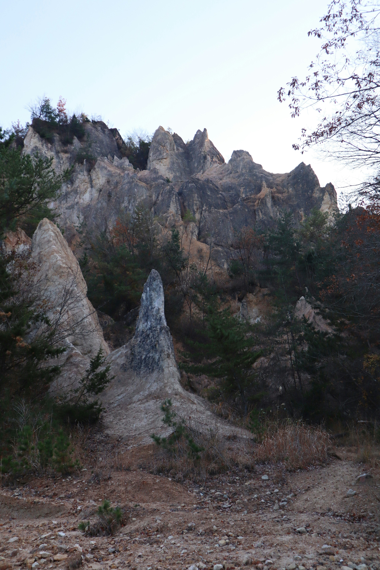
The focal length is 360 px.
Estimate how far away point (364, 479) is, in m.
5.324
